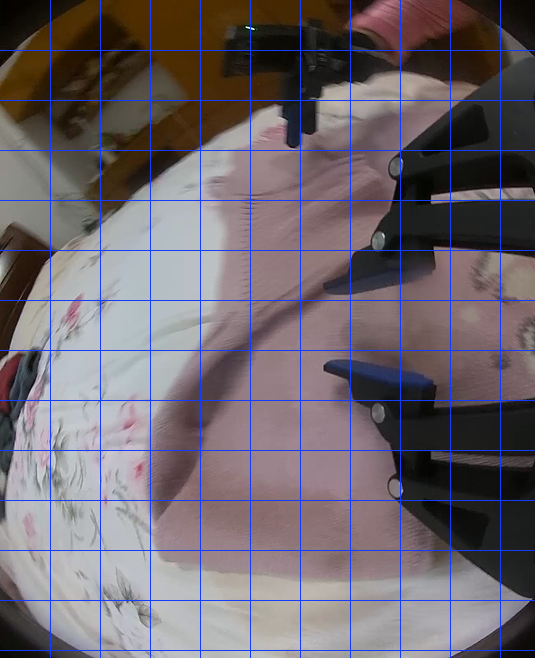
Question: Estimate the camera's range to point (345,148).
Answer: Roughly 0.249 m.

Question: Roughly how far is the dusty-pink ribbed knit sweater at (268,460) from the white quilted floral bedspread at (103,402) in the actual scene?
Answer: Roughly 0.227 m.

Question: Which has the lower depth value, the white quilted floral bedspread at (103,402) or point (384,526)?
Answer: Point (384,526).

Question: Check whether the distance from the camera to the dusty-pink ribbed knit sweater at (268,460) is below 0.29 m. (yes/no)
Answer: Yes.

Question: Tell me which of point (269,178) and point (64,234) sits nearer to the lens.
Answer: Point (269,178).

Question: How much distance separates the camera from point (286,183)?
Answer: Roughly 0.256 m.

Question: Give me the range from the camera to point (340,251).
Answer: Roughly 0.174 m.

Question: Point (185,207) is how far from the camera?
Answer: Roughly 0.375 m.

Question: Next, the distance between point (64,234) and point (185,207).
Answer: Roughly 1.728 m.

